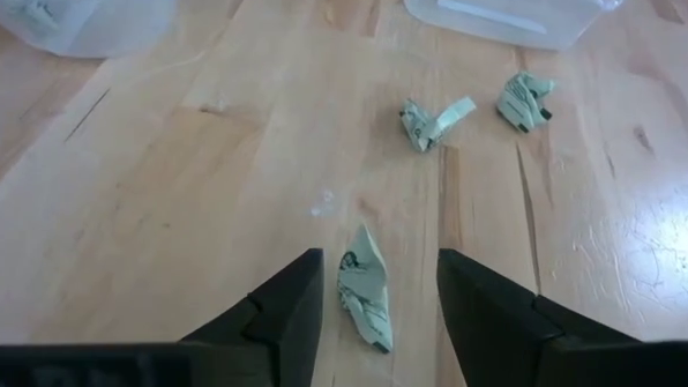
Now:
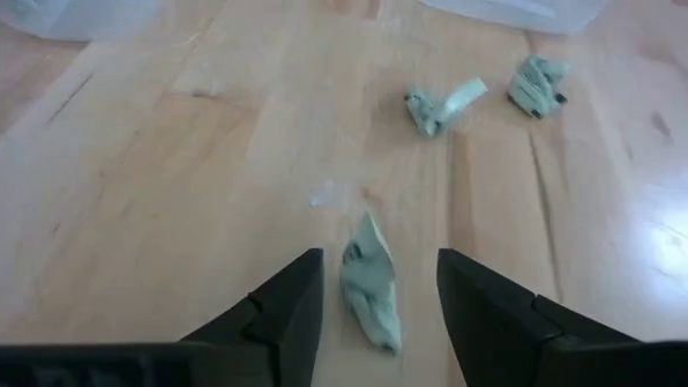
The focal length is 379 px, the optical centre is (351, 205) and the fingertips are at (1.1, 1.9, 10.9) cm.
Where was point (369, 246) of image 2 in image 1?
[365, 254]
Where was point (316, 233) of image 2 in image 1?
[317, 241]
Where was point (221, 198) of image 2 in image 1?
[228, 208]
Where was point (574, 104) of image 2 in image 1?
[561, 117]
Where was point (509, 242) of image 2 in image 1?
[496, 249]
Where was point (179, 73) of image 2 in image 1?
[189, 89]
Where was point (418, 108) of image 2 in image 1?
[412, 123]
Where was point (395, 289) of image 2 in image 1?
[388, 293]
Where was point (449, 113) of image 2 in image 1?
[440, 130]
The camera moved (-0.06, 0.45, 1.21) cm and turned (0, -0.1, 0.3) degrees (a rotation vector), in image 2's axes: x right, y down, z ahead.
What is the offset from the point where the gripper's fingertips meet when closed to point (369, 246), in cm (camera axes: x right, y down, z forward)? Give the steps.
Match in image 1: (365, 254)
Lens distortion: small
Corrected for the turn = (365, 254) rotated by (0, 0.1, -0.3) degrees = (366, 254)
Parallax in y = 254 - 246 = 8 px, too small to triangulate
Estimated depth: about 13.2 cm
Right of the camera = (x - centre x) * depth / focal length = (369 - 351) * 13.2 / 379 = 0.6 cm
Down from the camera = (y - centre y) * depth / focal length = (246 - 205) * 13.2 / 379 = 1.4 cm
From the fingertips = (right, down, depth) - fingertips = (0.6, 1.4, 13.2) - (1.1, 1.9, 10.9) = (-0.5, -0.5, 2.3) cm
Between the fingers? no
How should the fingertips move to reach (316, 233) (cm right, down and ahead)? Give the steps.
Match in image 1: (317, 241)
Lens distortion: small
Corrected for the turn = (317, 241) rotated by (0, 0.1, -0.3) degrees = (318, 241)
Parallax in y = 241 - 233 = 8 px, too small to triangulate
Estimated depth: about 14.2 cm
Right of the camera = (x - centre x) * depth / focal length = (316 - 351) * 14.2 / 379 = -1.3 cm
Down from the camera = (y - centre y) * depth / focal length = (233 - 205) * 14.2 / 379 = 1.0 cm
From the fingertips = (right, down, depth) - fingertips = (-1.3, 1.0, 14.2) - (1.1, 1.9, 10.9) = (-2.4, -0.9, 3.3) cm
Between the fingers? no
